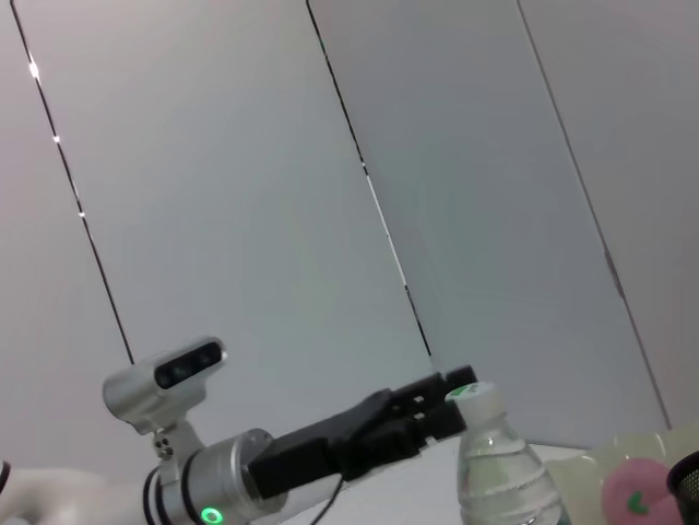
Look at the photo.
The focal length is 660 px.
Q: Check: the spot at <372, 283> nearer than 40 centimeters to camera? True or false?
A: False.
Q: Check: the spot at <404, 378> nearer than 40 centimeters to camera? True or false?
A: False.
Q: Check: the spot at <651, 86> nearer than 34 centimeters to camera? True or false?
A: False.
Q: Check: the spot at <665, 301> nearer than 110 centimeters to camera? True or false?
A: True.
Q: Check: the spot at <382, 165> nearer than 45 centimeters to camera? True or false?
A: False.
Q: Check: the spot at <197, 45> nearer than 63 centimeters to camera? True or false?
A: False.
